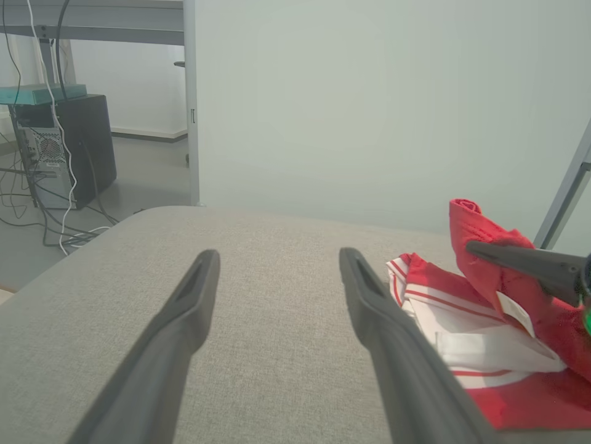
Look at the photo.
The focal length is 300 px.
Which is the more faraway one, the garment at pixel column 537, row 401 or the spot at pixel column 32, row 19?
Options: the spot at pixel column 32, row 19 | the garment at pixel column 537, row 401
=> the spot at pixel column 32, row 19
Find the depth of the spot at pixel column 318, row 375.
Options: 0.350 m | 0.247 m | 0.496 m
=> 0.247 m
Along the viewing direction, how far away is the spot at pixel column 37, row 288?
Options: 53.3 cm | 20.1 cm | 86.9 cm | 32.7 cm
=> 32.7 cm
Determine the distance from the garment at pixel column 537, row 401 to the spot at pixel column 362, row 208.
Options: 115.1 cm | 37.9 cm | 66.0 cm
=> 66.0 cm
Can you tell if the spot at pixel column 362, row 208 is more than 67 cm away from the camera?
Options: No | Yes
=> Yes
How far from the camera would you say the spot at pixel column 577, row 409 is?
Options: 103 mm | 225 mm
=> 225 mm
